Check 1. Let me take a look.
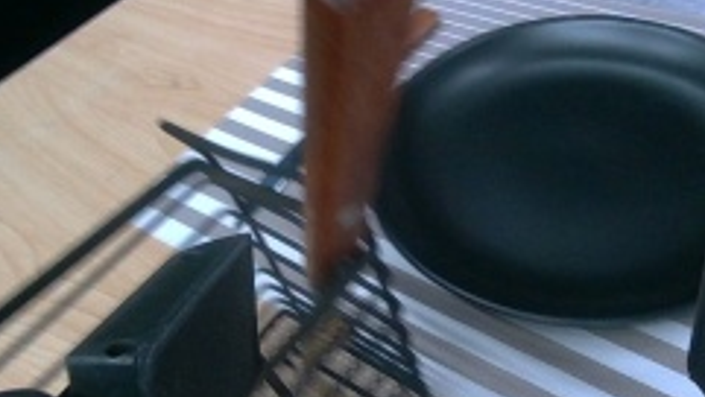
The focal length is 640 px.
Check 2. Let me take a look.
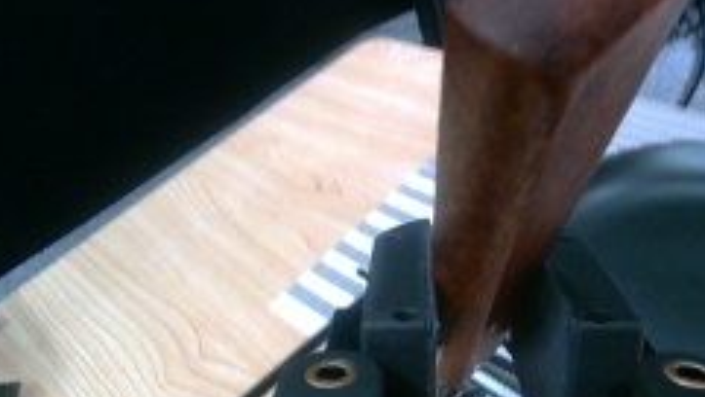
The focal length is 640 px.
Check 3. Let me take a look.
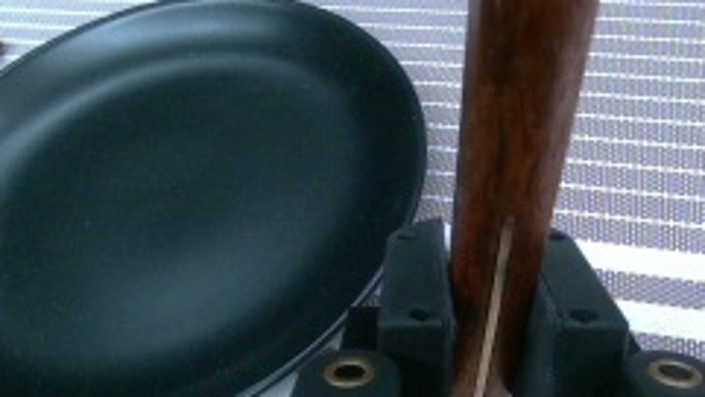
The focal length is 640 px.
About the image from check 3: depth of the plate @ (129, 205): 10 in
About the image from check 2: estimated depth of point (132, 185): 43 in
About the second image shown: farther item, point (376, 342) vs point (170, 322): point (170, 322)
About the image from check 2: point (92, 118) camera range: 41 in
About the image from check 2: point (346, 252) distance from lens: 17 in
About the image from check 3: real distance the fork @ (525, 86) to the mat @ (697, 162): 8 in
